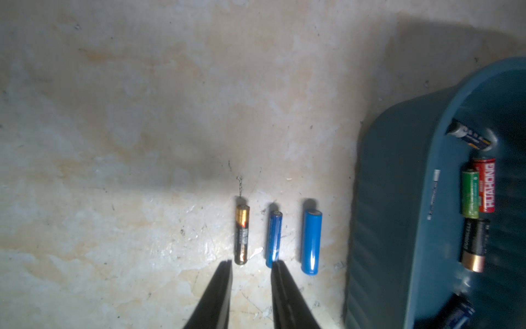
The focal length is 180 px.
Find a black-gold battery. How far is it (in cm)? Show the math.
Position in the image: (242, 209)
Endpoints: (240, 264), (242, 205)
Size in pixels = √((242 - 240)² + (264 - 205)²) = 59 px
Real size ≈ 4.4 cm
Depth = focal length × real size / size in pixels = 180 × 4.4 / 59 = 13.4 cm
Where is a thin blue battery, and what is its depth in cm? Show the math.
Position in the image: (276, 216)
Endpoints: (271, 268), (276, 210)
Size in pixels = √((276 - 271)² + (268 - 210)²) = 58 px
Real size ≈ 4.4 cm
Depth = focal length × real size / size in pixels = 180 × 4.4 / 58 = 13.7 cm
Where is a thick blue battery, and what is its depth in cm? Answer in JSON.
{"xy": [313, 215], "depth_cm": 14.4}
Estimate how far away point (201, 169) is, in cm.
13.8
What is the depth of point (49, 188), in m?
0.125
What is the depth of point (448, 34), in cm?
15.5
